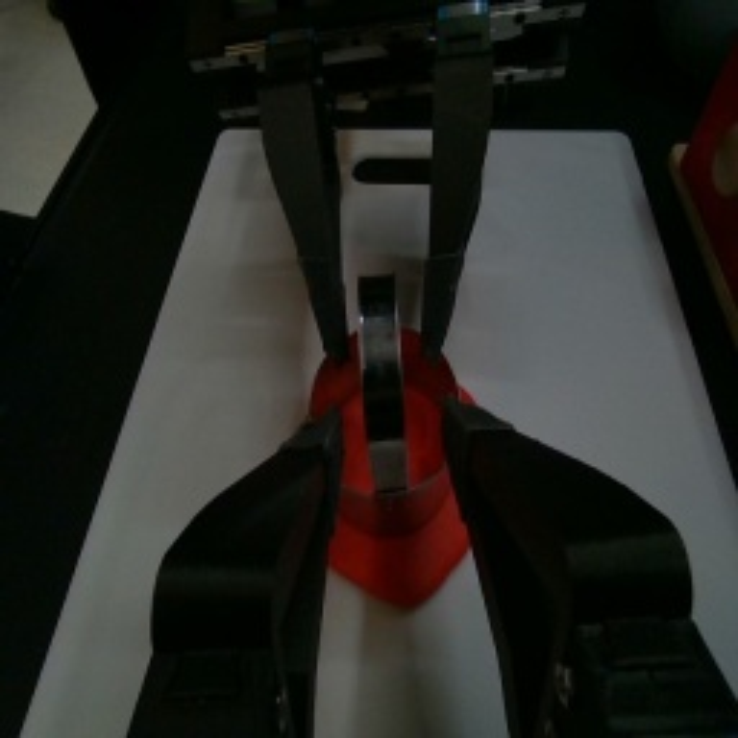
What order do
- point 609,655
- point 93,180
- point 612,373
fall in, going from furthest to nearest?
point 93,180 → point 612,373 → point 609,655

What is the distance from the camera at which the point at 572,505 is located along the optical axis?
8.0cm

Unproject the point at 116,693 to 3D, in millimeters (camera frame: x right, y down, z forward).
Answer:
(-88, 85, 157)

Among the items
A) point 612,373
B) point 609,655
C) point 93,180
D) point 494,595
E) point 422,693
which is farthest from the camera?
point 93,180

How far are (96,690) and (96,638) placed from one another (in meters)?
0.014

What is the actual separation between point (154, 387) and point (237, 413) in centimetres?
4.7

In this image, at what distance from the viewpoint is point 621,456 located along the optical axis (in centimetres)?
18.6

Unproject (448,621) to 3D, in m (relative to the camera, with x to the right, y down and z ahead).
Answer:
(0.030, 0.069, 0.164)

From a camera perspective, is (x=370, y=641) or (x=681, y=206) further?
(x=681, y=206)

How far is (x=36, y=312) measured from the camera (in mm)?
255

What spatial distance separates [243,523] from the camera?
81 mm

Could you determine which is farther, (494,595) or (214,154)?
(214,154)

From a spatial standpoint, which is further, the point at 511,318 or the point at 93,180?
the point at 93,180

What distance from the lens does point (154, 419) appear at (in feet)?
0.695

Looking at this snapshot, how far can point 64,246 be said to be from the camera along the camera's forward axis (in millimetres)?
281

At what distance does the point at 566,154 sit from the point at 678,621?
0.273 m

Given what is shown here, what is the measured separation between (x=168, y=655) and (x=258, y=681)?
1.5cm

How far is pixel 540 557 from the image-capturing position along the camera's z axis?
80mm

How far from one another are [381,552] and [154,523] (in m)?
0.096

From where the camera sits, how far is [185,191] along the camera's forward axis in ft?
0.979

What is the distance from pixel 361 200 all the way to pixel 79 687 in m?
0.229

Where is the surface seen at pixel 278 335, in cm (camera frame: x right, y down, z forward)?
(-4.5, -1.3, 23.2)

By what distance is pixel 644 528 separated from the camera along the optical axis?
7.3 centimetres
